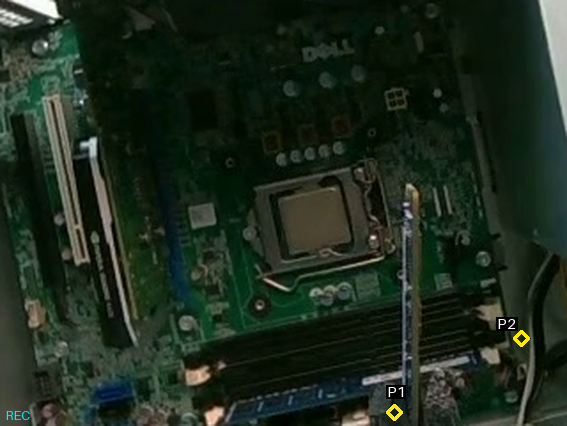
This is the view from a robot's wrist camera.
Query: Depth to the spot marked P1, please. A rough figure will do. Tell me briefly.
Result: Roughly 6 inches from the viewpoint.
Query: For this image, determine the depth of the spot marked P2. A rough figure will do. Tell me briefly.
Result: It's 14 inches away.
